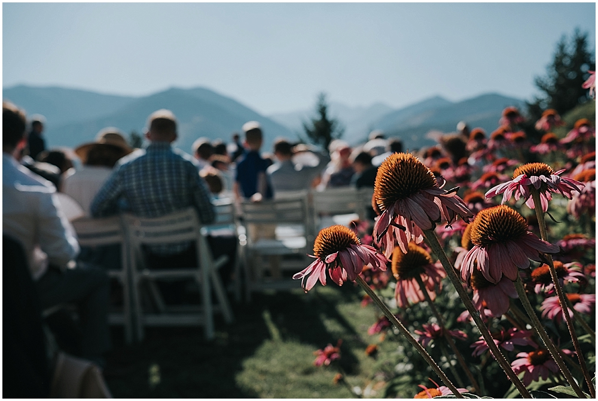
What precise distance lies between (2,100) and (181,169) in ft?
4.87

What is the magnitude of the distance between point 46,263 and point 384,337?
2.01 m

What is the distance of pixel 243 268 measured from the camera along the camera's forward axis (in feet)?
17.6

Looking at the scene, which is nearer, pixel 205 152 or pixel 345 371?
pixel 345 371

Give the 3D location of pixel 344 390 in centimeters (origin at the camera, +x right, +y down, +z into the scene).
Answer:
(26, 107, 263)

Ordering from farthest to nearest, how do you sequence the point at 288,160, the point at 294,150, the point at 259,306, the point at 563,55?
the point at 563,55
the point at 294,150
the point at 288,160
the point at 259,306

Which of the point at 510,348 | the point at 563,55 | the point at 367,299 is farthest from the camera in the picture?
the point at 563,55

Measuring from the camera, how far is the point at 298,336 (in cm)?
367

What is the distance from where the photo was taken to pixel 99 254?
3.94 meters

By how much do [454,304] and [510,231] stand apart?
1.24 meters

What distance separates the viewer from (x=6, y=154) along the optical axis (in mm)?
2570

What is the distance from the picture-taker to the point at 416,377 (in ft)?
5.65

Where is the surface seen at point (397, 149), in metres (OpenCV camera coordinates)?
(1.31, -0.67, 6.23)

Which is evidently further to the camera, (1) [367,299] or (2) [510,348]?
(1) [367,299]

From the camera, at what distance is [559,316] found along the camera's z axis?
3.91 feet

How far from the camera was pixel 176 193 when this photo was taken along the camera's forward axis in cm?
377

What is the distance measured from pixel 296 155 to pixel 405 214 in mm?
5496

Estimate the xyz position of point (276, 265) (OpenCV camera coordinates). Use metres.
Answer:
(-0.25, 0.72, 5.18)

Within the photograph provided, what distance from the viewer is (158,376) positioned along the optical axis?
305 centimetres

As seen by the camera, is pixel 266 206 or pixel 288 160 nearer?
pixel 266 206

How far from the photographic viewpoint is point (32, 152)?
9.26 meters

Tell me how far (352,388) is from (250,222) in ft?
7.21

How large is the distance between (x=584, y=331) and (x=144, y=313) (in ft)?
12.1
